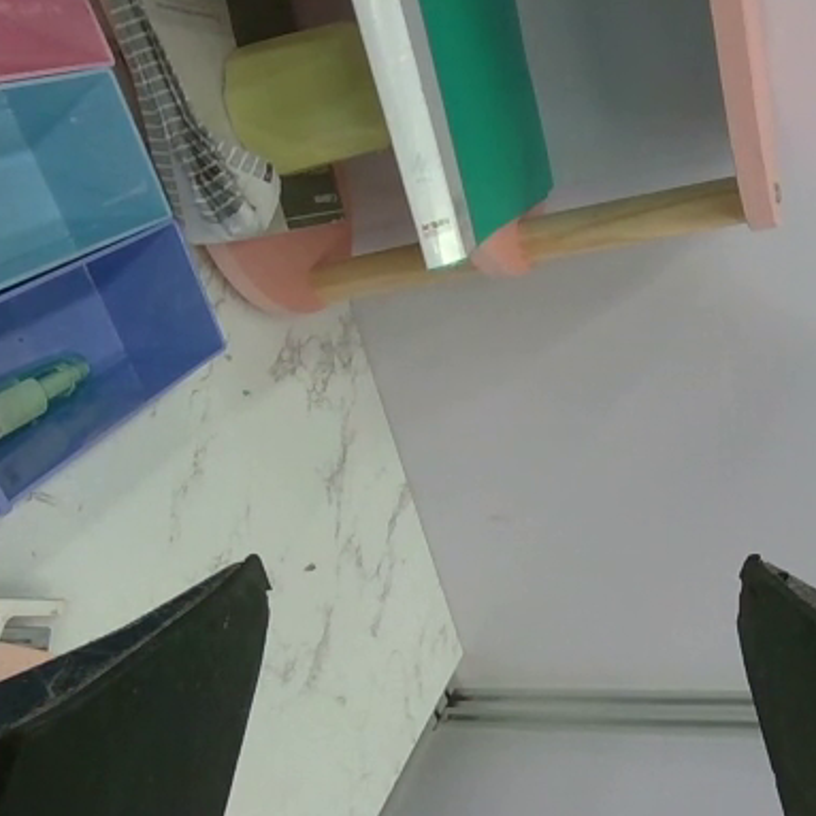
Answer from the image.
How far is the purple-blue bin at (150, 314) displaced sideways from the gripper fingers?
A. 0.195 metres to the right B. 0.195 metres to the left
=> B
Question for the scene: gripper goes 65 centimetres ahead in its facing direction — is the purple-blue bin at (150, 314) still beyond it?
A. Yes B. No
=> B
